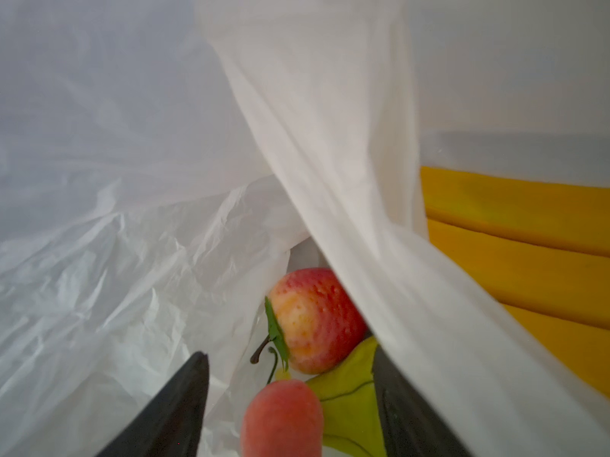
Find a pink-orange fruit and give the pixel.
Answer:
[280, 419]

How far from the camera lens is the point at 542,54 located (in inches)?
7.83

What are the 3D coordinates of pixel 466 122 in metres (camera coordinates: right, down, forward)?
(0.123, -0.076, 0.202)

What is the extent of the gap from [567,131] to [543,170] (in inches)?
1.21

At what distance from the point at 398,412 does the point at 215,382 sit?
0.175 m

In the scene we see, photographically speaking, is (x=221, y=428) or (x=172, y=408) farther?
(x=221, y=428)

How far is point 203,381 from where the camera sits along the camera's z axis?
0.291 feet

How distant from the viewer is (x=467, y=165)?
0.642 feet

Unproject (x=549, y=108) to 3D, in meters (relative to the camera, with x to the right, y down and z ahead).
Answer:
(0.173, -0.080, 0.190)

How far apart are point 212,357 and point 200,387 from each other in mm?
141

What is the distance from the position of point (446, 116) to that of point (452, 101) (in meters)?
0.013

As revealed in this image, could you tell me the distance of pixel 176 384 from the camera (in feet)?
0.241

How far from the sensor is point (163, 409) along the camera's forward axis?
6.4cm

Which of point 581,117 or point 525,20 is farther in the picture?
point 525,20

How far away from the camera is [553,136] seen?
7.33 inches

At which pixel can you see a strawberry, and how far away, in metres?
[316, 320], 0.149 metres

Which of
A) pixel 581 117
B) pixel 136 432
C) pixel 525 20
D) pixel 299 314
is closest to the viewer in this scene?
pixel 136 432

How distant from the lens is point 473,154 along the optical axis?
196mm

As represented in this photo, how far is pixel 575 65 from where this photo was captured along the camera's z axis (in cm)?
19.2
